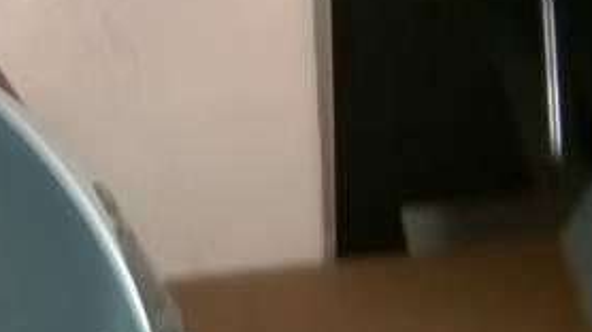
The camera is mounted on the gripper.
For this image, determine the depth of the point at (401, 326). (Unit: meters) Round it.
Approx. 1.29 meters.
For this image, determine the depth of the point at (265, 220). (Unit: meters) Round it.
Approx. 1.18 meters.
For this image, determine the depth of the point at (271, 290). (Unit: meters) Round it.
Approx. 1.34 meters.
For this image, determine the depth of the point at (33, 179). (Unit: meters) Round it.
Approx. 0.11 meters.
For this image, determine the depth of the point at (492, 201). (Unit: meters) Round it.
Approx. 1.44 meters.
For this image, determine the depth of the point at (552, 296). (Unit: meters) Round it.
Approx. 1.31 meters.
